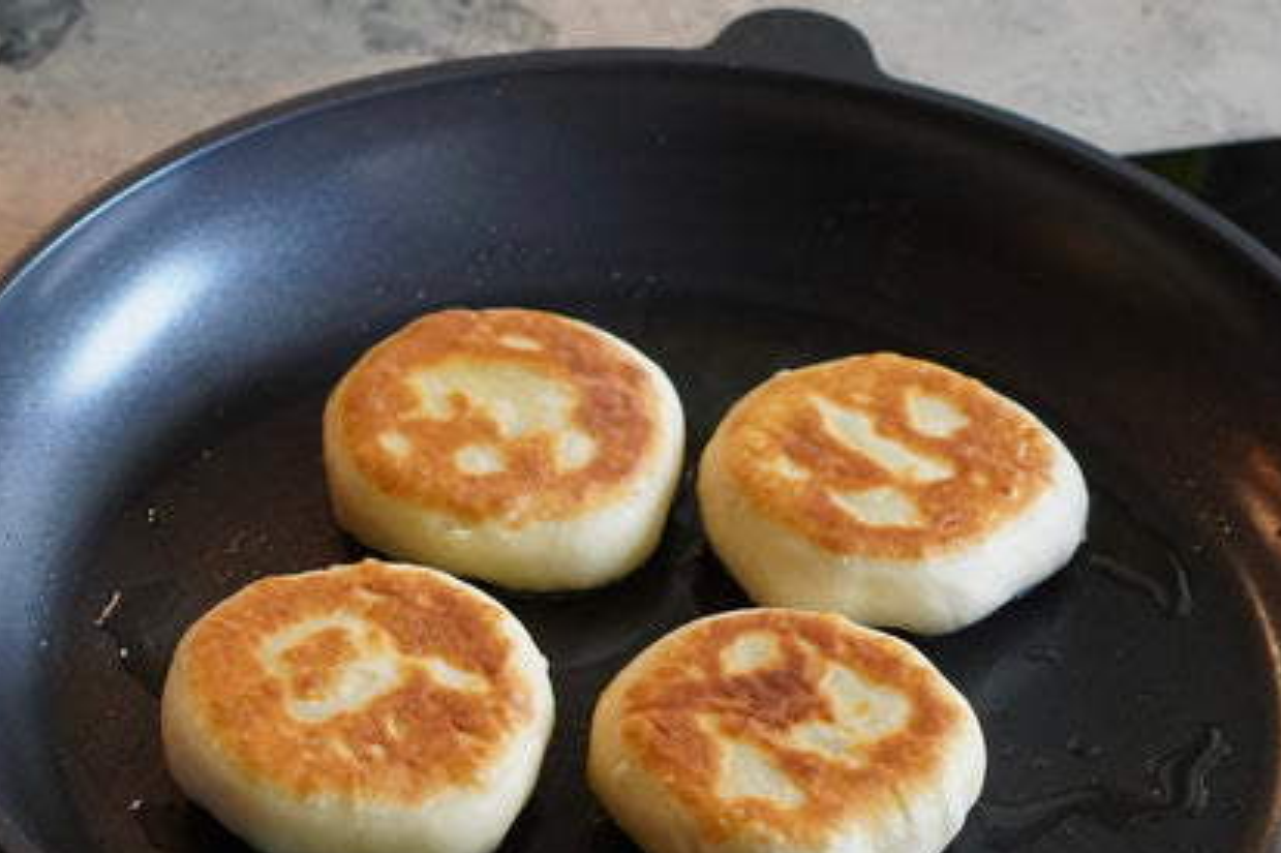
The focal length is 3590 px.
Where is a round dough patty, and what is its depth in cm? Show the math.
Position in the image: (786, 761)
Endpoints: (590, 742), (981, 780)
Size in the image = sqrt((981 - 590)^2 + (780 - 742)^2) = 393 px
Real size: about 7.3 cm
Depth = focal length * real size / size in the image = 3590 * 7.3 / 393 = 66.7 cm
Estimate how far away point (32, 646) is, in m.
0.70
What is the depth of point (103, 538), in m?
0.72
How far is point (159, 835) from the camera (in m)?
0.67
